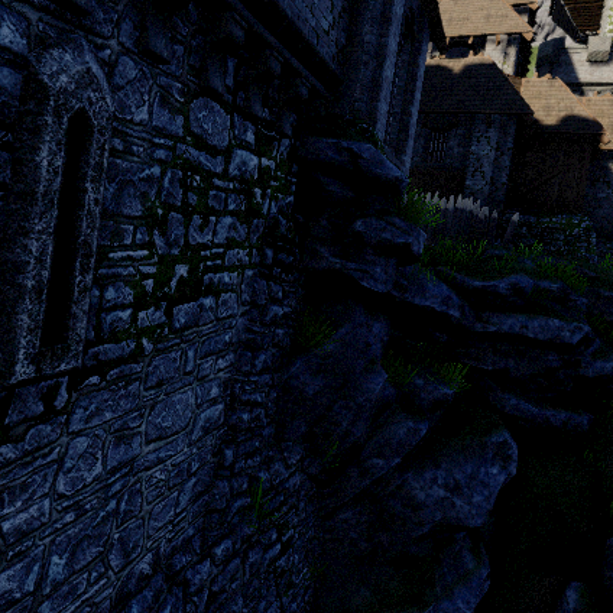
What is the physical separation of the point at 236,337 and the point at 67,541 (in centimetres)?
322

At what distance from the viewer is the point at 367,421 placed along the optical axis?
33.2 feet

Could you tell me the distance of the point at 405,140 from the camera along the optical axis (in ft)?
45.8

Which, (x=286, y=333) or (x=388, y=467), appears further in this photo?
(x=388, y=467)

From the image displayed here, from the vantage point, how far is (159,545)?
20.1 feet

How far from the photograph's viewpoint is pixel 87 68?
333 cm

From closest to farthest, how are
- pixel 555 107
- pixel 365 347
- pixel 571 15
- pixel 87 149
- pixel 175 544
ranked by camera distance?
pixel 87 149 → pixel 175 544 → pixel 365 347 → pixel 555 107 → pixel 571 15

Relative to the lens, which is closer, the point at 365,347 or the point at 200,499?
the point at 200,499

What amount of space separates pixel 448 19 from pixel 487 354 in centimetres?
2246

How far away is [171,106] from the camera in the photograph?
4.51 m

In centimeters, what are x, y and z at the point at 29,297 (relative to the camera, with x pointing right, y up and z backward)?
(-212, 7, -336)

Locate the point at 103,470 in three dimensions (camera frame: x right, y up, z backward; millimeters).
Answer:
(-2106, -1658, -4810)

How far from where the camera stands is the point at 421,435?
10654 mm

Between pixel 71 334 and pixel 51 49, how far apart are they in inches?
90.1

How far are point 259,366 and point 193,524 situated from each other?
7.72ft

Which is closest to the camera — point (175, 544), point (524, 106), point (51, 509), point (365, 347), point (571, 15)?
point (51, 509)

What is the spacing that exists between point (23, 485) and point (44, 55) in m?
3.49

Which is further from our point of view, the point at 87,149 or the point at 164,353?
the point at 164,353

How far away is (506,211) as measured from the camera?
22.5m

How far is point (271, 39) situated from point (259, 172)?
5.89ft

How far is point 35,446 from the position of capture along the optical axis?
3922 mm

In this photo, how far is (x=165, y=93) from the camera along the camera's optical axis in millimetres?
4386

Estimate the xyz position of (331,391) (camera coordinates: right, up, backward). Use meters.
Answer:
(0.44, -1.59, -9.41)
